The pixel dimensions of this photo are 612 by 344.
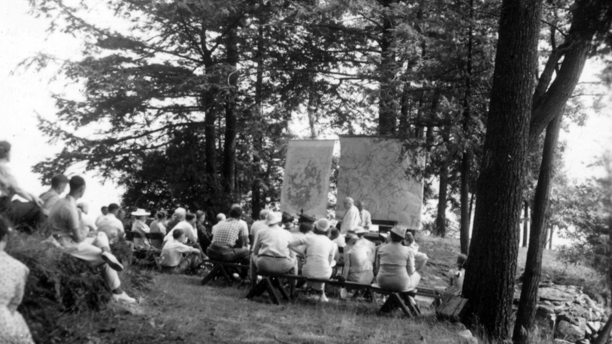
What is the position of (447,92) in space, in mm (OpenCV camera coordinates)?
(4087, -2301, 17582)

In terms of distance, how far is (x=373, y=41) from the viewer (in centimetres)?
2350

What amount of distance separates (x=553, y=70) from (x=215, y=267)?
705 cm

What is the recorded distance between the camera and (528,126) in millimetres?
9020

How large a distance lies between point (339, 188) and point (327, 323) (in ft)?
34.3

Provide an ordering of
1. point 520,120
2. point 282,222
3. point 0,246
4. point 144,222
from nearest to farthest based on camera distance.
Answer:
point 0,246 < point 520,120 < point 282,222 < point 144,222

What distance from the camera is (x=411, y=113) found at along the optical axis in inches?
749

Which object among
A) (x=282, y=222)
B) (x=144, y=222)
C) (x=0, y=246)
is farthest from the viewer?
(x=144, y=222)

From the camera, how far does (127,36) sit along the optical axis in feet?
74.7

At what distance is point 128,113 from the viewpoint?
22940 millimetres

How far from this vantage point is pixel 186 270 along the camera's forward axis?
13.3 meters

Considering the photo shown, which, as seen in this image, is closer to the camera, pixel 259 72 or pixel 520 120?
pixel 520 120

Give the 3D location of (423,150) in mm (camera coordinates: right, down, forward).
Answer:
(3477, -636, 18005)

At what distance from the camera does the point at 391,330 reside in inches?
318

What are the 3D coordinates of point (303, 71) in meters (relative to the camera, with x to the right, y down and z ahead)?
(-0.08, -3.75, 22.79)

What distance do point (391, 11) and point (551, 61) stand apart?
10.8 metres

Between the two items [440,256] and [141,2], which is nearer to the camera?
[440,256]

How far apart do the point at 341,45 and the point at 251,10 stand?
363 centimetres

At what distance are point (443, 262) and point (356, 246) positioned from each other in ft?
24.7

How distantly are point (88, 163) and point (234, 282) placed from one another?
12.6m

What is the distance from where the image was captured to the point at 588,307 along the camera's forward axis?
15187mm

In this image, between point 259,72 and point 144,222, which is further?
point 259,72

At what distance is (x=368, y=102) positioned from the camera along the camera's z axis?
21.3 m
